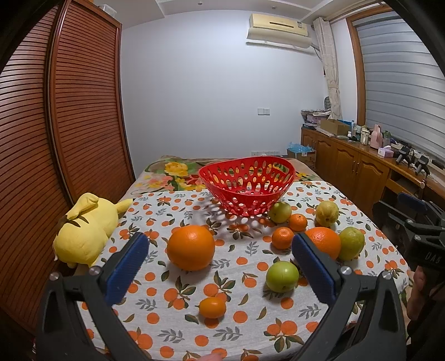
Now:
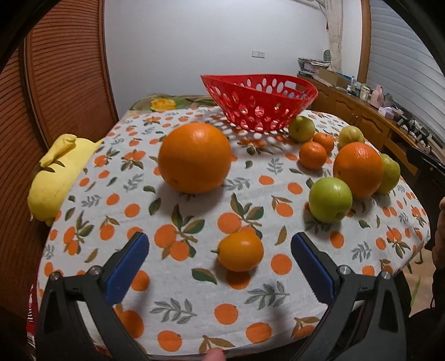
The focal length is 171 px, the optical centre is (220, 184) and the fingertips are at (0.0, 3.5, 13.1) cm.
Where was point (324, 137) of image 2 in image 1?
[298, 218]
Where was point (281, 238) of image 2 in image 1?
[244, 301]
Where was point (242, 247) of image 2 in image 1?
[212, 305]
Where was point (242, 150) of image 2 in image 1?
[229, 235]
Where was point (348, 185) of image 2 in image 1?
[297, 266]
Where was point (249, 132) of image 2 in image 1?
[238, 217]
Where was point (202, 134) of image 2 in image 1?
[194, 235]
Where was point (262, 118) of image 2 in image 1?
[245, 209]
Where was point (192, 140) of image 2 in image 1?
[188, 239]
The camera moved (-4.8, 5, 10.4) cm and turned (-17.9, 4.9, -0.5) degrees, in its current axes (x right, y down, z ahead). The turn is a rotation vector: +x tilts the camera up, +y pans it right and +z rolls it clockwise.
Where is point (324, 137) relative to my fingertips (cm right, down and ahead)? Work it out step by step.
In image 1: (298, 218)
Lens distortion: too large to triangulate
Depth ≈ 25.6 cm
Right of the camera ≈ 18.6 cm
Down from the camera ≈ -8.4 cm
Offset = (right, down, depth) − fingertips = (18.6, -8.4, 25.6) − (0.0, 3.5, 13.1) = (18.6, -11.9, 12.5) cm
If I closed now, would that point be between the fingertips? no
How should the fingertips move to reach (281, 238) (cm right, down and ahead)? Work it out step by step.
In image 1: (244, 301)
Lens distortion: noticeable, but triangulation still works here
Corrected for the turn = (244, 301) rotated by (17.9, -4.9, 0.5) degrees = (226, 234)
Disparity in x = 226 − 281 = -55 px
Pixels from centre = 226 − 220 = 6 px
Depth = (focal length × move right − pixels from centre × move ahead) / disparity = (171 × (-4.8) − 6 × 10.4) / (-55) = (-820.8 − 62.4) / (-55) = -883.2 / (-55) = 16.1 cm
Right of the camera ≈ 6.3 cm
Down from the camera ≈ 5.5 cm
Offset = (right, down, depth) − fingertips = (6.3, 5.5, 16.1) − (0.0, 3.5, 13.1) = (6.3, 2.0, 3.0) cm
If I closed now, would that point be between the fingertips? no
